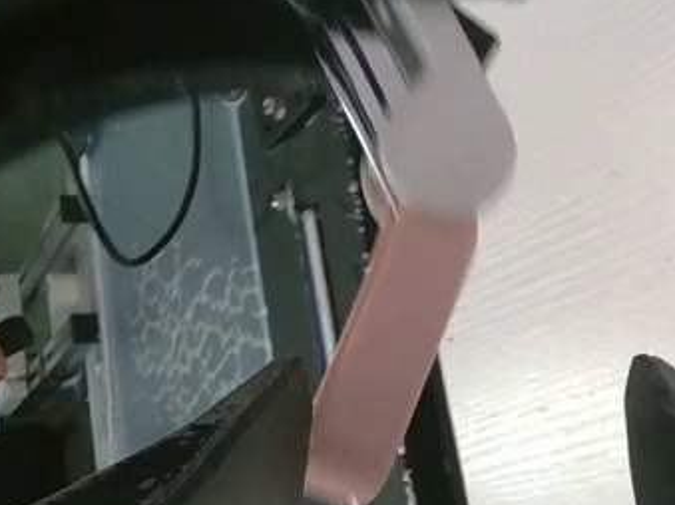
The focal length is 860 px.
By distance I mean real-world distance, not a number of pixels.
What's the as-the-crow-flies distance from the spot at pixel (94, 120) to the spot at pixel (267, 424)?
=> The distance is about 9.4 cm.
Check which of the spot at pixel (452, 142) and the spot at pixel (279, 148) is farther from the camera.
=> The spot at pixel (279, 148) is more distant.
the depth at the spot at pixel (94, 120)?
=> Maybe 18.6 cm.
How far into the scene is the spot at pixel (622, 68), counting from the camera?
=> Depth: 27.7 cm.
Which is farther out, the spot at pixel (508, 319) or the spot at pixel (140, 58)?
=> My answer is the spot at pixel (508, 319).
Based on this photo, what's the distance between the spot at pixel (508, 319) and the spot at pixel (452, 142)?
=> Best guess: 18.4 cm.
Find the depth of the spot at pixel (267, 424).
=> The depth is 11.7 cm.
